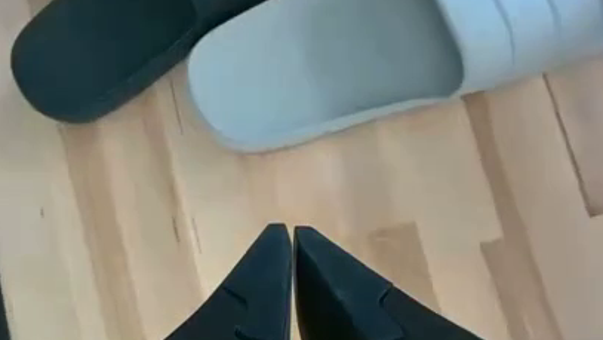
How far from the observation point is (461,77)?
0.880 feet

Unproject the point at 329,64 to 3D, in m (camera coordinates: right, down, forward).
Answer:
(0.016, -0.061, 0.280)

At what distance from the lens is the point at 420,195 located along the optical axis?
29.2 centimetres

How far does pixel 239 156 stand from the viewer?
11.56 inches

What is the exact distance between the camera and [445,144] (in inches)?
11.35

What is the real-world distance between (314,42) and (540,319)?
0.20m

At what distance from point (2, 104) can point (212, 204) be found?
0.16 metres

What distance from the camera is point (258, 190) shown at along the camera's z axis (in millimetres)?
295

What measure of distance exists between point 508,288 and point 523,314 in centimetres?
1.6

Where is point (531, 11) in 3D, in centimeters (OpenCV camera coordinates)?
(10.2, -7.1, 22.5)

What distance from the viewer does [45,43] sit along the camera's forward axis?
0.29 metres

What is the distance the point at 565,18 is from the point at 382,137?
10.8 cm

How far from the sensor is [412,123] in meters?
0.29

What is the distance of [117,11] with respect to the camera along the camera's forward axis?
284 mm

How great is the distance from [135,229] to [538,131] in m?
0.25

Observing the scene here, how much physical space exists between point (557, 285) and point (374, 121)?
13.8cm

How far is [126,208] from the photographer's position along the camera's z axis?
29.7 cm

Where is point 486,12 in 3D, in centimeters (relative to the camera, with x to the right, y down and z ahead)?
(8.2, -7.0, 22.2)
